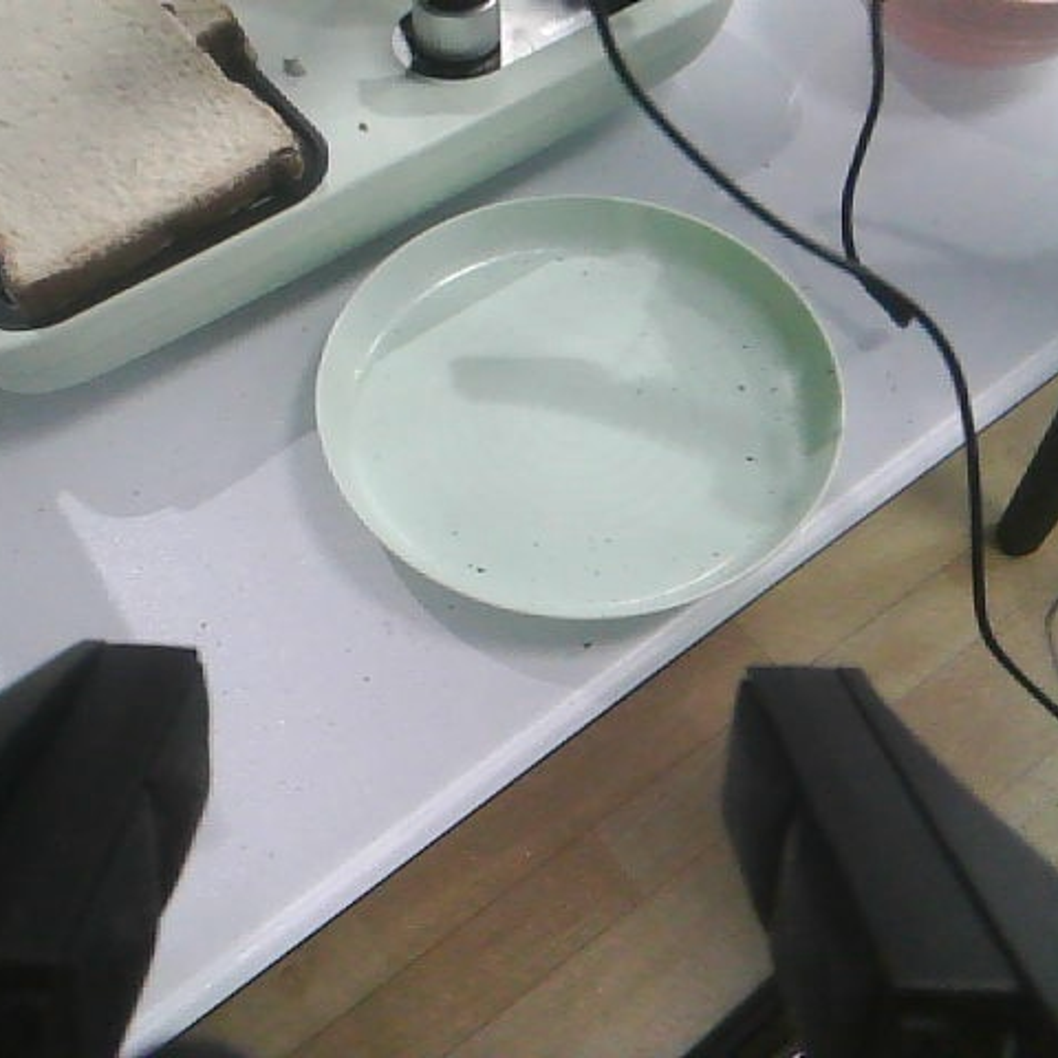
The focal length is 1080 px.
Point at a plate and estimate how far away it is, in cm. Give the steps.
Pixel: (578, 395)
Edge pixels: (318, 407), (840, 407)
Span in pixels = 840 - 318 = 522 px
True span ≈ 18.3 cm
Depth = focal length * true span / span in pixels = 1080 * 18.3 / 522 = 37.9 cm
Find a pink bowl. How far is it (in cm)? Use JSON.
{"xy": [966, 34], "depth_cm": 45.2}
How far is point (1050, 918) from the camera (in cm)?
7.5
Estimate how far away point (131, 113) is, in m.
0.371
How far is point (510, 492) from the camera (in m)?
0.377
